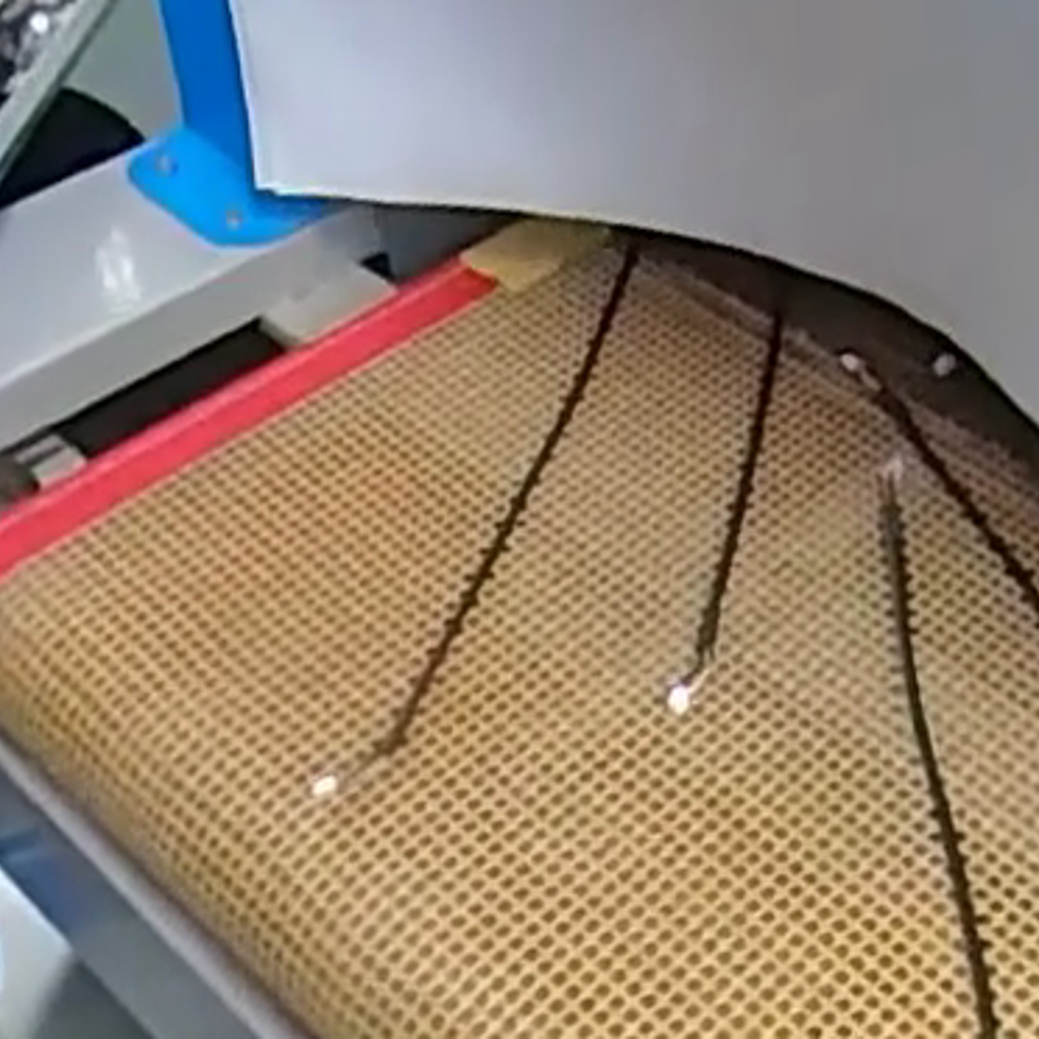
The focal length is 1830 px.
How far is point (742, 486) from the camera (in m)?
0.56
